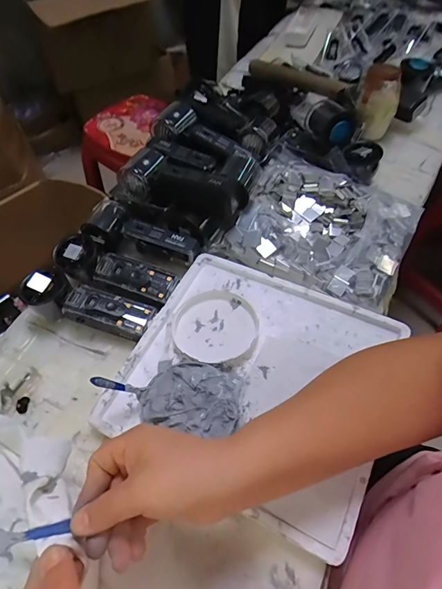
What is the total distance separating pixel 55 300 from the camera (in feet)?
1.556

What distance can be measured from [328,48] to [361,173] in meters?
0.360

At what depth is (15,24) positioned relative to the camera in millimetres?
1332

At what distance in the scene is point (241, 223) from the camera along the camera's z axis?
1.688 ft

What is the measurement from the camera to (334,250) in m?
0.505

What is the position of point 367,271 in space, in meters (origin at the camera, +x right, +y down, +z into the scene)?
(0.180, -0.028, 0.475)

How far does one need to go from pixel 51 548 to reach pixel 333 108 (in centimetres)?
57.8

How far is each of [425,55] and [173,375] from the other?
0.842 metres

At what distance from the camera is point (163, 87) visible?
1.632m

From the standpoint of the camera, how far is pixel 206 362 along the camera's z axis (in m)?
0.424

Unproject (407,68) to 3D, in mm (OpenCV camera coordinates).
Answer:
(298, -361, 618)

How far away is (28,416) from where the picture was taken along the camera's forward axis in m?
0.427

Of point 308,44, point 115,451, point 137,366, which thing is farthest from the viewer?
point 308,44

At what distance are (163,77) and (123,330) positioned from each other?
4.905 ft

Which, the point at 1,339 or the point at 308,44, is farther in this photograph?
the point at 308,44

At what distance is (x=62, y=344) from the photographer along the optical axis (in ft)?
1.588

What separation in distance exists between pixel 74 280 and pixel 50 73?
130.1 centimetres

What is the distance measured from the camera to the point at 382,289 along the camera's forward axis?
47.6 centimetres

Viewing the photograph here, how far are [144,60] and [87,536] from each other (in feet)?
5.510

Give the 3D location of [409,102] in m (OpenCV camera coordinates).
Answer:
(0.285, -0.291, 0.585)

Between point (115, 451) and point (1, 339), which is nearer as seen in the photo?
point (115, 451)

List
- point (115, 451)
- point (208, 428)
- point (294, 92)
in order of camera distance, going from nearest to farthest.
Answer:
point (115, 451) → point (208, 428) → point (294, 92)
